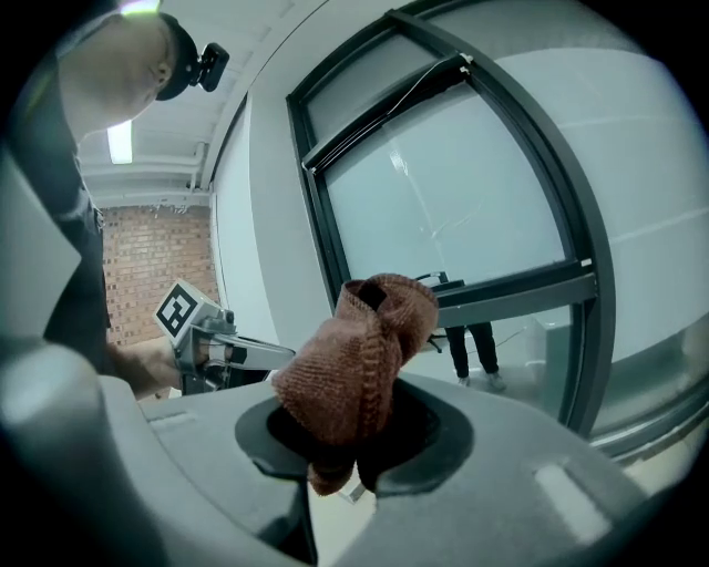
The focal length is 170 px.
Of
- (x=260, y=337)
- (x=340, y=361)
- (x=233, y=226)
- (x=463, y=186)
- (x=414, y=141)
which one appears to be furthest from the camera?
(x=233, y=226)

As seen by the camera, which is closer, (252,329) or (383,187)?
(383,187)

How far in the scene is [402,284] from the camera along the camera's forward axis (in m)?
0.078

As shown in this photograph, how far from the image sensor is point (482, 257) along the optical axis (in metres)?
0.459

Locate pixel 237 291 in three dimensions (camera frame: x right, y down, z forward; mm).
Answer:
(-680, 59, 853)

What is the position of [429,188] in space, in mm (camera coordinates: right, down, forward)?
(269, -337, 532)

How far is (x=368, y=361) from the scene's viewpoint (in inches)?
2.46

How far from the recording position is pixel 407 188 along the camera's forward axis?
583 mm

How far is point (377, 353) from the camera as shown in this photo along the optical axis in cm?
6.3

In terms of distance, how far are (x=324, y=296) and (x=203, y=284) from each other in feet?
5.196

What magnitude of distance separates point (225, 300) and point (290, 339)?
1.086 m

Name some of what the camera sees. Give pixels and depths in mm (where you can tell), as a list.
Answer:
- cloth (360, 349): 64 mm
- glass (454, 189)

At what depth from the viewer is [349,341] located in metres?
0.066

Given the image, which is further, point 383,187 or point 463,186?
point 383,187

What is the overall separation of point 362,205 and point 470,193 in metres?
0.436

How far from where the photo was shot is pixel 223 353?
156 mm

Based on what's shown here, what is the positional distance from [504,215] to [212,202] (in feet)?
7.355

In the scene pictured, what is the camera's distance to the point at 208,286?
143.4cm
